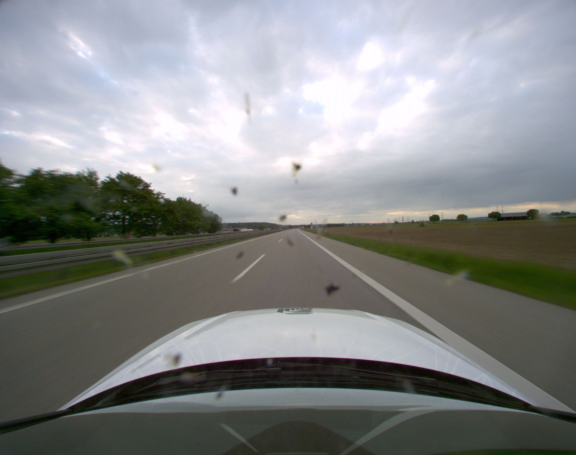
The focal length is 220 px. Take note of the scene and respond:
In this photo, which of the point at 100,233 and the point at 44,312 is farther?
the point at 100,233

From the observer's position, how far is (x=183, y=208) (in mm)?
50801

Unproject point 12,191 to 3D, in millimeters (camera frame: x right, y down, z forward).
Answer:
(-25989, -3149, 20050)

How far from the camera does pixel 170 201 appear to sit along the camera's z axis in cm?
4557

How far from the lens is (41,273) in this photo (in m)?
5.98

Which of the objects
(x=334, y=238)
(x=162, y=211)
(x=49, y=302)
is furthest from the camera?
(x=162, y=211)

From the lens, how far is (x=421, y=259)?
900 centimetres

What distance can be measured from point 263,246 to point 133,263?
10.4 metres

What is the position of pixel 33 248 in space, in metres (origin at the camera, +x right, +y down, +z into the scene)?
(-15.68, 1.36, 13.09)

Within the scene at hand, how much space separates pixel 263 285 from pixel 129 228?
1627 inches

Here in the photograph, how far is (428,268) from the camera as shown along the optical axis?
7857 mm

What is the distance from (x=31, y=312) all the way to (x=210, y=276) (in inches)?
149

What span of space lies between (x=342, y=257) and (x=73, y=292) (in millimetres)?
9970

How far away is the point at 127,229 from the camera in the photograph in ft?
123

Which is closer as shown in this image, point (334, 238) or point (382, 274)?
point (382, 274)

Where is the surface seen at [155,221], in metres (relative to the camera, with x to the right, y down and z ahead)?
(-27.03, -0.93, 42.64)

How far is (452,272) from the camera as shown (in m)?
7.07

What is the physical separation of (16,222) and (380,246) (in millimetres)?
35891

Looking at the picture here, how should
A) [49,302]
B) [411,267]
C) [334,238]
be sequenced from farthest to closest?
[334,238]
[411,267]
[49,302]

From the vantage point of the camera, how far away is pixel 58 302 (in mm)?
4717

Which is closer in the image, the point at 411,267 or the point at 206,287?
the point at 206,287

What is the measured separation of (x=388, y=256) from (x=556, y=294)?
680cm

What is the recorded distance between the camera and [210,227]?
68636 mm
